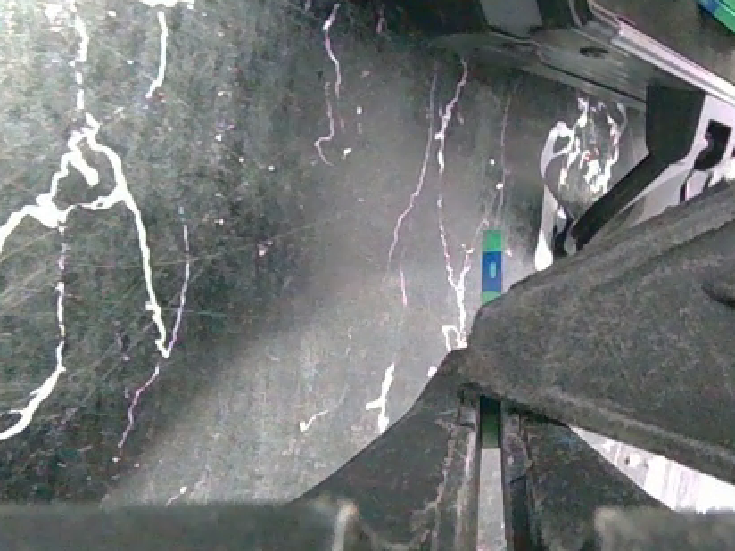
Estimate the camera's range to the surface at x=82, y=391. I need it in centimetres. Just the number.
13.1
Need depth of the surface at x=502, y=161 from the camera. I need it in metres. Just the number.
0.212
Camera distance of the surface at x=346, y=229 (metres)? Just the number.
0.170
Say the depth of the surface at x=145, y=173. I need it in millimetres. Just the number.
133
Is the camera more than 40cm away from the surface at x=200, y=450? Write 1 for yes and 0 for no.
0
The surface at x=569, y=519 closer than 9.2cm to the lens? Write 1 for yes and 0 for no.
1
